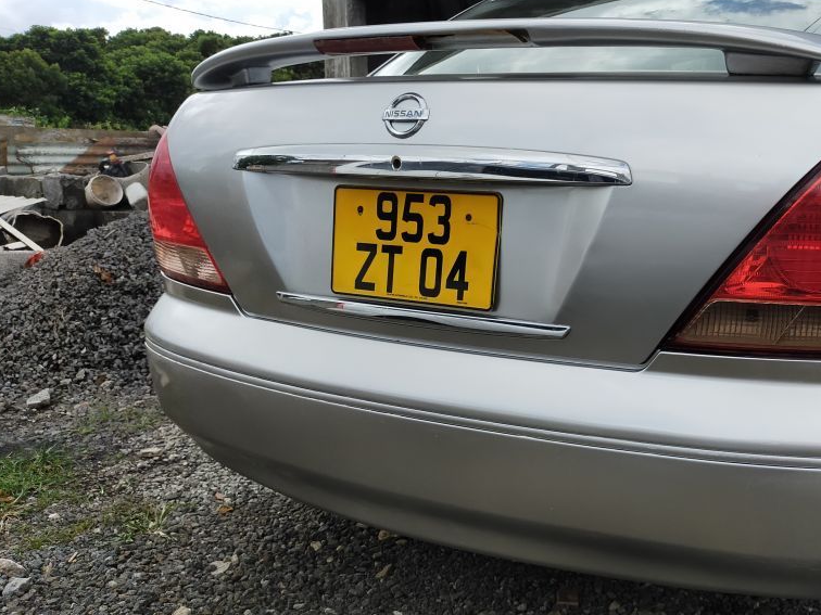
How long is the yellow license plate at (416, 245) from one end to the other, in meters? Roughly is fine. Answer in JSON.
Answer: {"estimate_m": 0.3}
